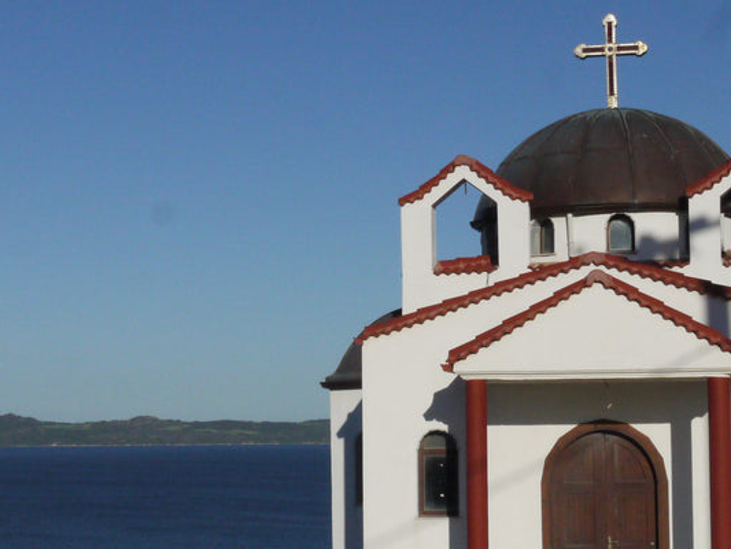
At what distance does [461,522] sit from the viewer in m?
18.1

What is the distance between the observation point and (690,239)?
20.0 m

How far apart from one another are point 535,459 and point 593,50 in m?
7.98

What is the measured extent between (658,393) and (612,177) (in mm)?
4234

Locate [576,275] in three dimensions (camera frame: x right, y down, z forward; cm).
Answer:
(287, 1, 1848)

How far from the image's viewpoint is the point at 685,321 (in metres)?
16.7

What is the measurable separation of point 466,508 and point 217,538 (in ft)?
171

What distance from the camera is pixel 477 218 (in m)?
23.4

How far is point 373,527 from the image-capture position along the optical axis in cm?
1812

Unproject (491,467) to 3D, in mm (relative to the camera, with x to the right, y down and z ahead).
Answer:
(1708, 2615, 18310)

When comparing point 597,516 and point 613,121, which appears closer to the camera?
point 597,516

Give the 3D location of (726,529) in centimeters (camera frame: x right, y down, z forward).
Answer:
(446, 315, 1686)

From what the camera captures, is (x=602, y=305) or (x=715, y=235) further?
(x=715, y=235)

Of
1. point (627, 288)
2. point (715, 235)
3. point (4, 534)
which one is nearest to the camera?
point (627, 288)

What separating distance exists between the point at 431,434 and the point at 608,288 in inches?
129

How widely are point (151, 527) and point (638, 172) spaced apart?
58.9m

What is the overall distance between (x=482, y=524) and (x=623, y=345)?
114 inches

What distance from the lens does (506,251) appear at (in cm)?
1980

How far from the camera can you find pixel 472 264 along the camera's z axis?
20.2 metres

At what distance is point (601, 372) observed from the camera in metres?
16.8

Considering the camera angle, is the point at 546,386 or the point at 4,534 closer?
the point at 546,386

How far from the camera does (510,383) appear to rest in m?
18.3

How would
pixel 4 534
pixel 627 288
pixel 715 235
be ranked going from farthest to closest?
pixel 4 534, pixel 715 235, pixel 627 288
